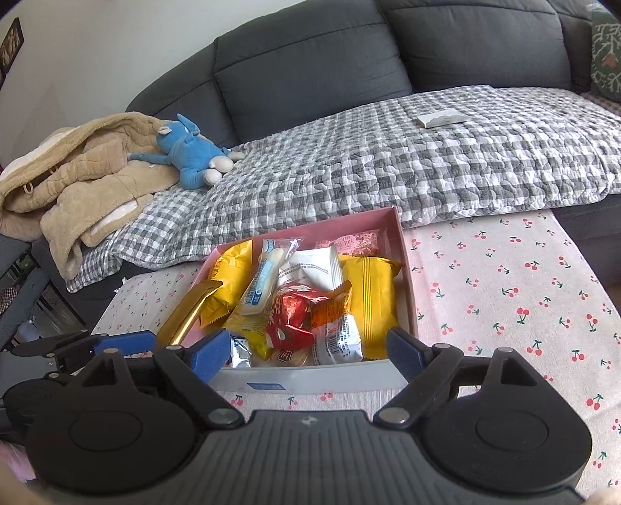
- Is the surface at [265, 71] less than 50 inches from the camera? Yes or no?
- yes
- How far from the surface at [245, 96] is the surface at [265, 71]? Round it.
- about 4 inches
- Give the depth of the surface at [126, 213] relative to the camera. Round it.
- about 27 inches
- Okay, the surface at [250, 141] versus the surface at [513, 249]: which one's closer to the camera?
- the surface at [513, 249]
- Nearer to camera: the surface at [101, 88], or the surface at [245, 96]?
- the surface at [245, 96]
